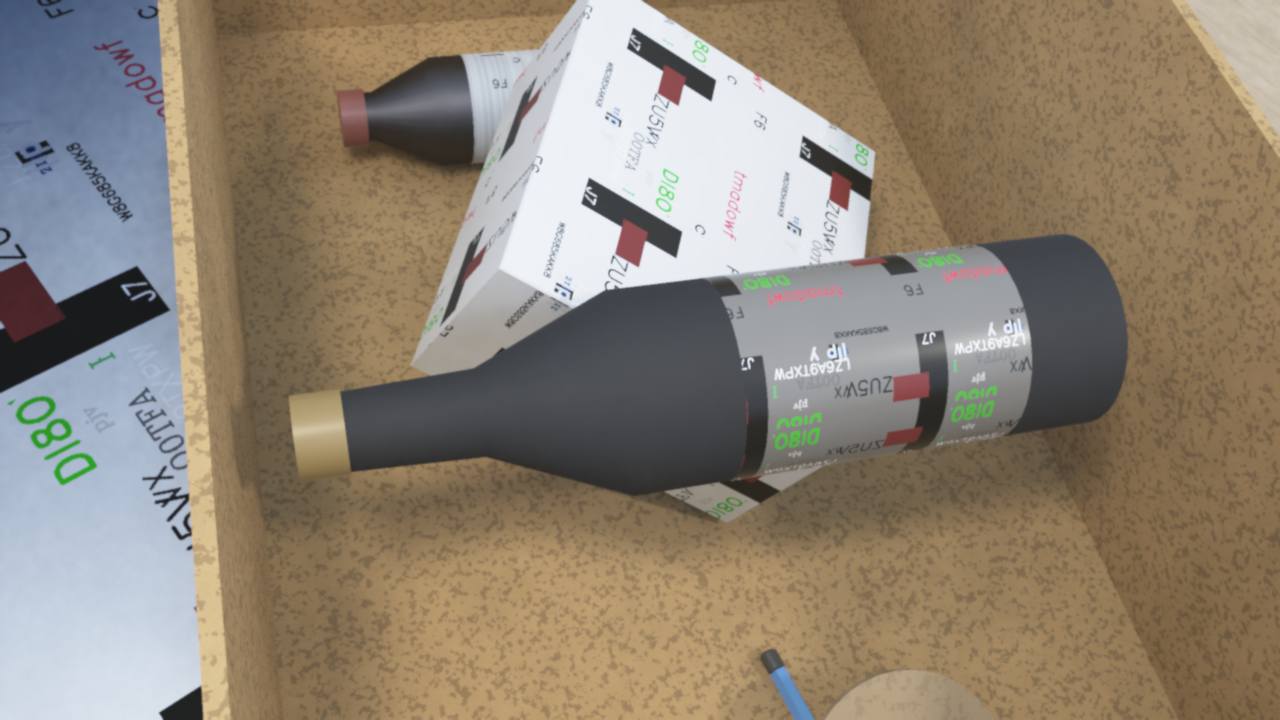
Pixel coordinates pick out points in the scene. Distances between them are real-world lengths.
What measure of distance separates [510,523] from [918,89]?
0.355 m

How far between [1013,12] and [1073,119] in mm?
73

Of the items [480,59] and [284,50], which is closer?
[480,59]

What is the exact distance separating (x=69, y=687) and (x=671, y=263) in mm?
303

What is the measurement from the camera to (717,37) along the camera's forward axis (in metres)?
0.798

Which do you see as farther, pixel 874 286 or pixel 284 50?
pixel 284 50

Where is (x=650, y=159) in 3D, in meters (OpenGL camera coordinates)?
(0.005, 0.087, -0.554)

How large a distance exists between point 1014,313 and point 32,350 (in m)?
0.451

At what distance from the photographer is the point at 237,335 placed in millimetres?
551

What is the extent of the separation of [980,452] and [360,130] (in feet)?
1.185

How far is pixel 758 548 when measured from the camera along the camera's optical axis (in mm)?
600

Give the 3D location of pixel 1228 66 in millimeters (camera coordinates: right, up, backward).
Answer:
(233, 116, -504)

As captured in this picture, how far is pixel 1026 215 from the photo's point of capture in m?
0.648

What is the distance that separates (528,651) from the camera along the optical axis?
1.825ft

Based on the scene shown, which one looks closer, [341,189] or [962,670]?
[962,670]

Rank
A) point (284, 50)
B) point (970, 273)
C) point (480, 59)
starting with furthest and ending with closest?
point (284, 50)
point (480, 59)
point (970, 273)

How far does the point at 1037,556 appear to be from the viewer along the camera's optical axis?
61.8 cm

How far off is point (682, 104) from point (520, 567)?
223 millimetres

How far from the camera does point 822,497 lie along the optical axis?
0.621m

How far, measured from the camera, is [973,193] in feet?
2.283

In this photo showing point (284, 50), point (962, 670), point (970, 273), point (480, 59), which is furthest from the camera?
point (284, 50)

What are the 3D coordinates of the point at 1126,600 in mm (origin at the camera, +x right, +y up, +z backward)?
(231, -114, -607)

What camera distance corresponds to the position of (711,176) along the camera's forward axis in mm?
571
